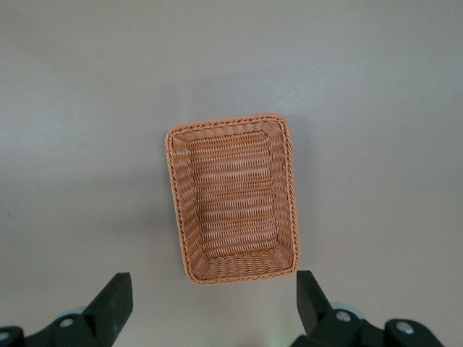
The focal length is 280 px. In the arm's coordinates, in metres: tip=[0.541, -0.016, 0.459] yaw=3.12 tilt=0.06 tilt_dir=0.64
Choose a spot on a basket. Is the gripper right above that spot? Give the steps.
Basket: at (230, 165)
Spot straight below the gripper: (236, 170)
Error right in the picture: about -0.012 m
Error up in the picture: about 0.011 m
Picture right, in the arm's axes = (cos(yaw), sin(yaw)) = (cos(3.12), sin(3.12)) = (-1.000, 0.022)
Picture up, in the arm's axes = (-sin(yaw), cos(yaw)) = (-0.022, -1.000)
Move = error right * picture right + error up * picture up = -0.012 * (-1.000, 0.022) + 0.011 * (-0.022, -1.000) = (0.012, -0.011) m
Goal = tip + move = (0.541, -0.016) + (0.012, -0.011) = (0.553, -0.027) m
Distance to move = sqrt(0.012^2 + (-0.011)^2) = 0.016 m
Lined up (within 0.02 m)? 0.016 < 0.02, so yes
